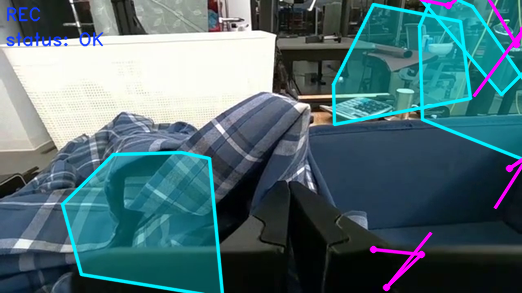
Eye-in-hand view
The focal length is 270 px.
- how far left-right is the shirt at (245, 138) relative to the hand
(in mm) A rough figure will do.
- left 17 mm
